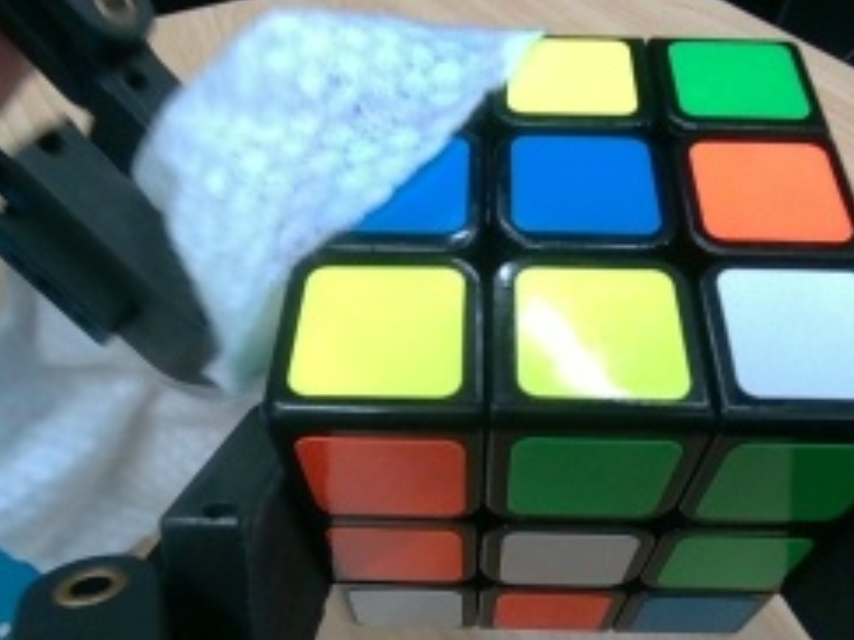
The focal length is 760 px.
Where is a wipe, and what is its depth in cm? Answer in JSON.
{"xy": [334, 99], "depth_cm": 8.3}
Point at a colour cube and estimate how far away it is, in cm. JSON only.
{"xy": [596, 400], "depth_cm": 5.6}
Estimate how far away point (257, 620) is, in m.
0.062
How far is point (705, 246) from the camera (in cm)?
6.4
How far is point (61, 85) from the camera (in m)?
0.108
